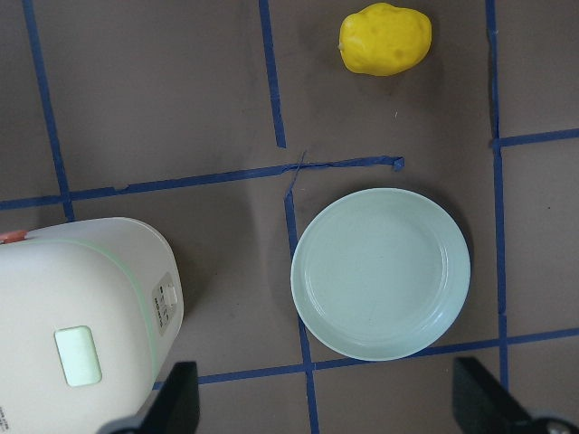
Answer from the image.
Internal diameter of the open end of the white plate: 18.7 centimeters
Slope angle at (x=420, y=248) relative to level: 5°
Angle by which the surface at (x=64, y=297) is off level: 12°
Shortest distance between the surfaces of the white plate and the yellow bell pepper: 11.6 centimeters
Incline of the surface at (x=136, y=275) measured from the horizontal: 88°
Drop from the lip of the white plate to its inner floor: 1.4 centimeters
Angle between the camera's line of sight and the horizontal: 80°
